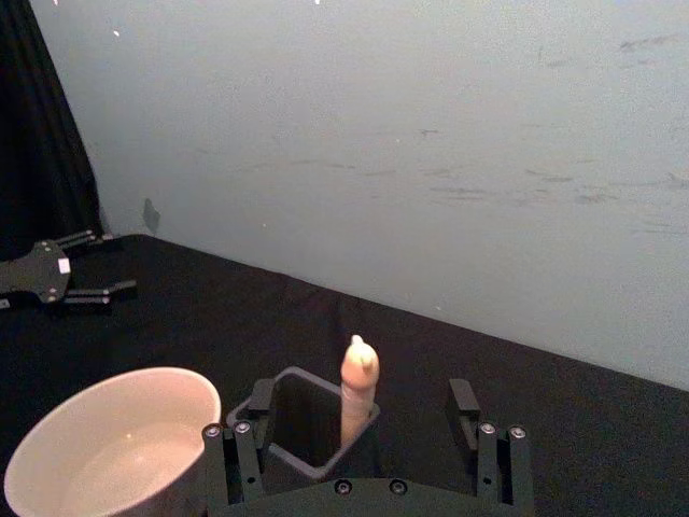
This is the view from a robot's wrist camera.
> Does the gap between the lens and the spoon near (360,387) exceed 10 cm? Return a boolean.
True
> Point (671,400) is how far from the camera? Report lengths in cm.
36.0 cm
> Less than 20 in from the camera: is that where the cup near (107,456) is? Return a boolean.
True
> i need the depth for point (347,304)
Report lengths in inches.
21.8 in
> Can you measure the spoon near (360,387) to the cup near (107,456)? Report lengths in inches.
9.7 in
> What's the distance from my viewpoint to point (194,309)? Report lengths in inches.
22.8 in
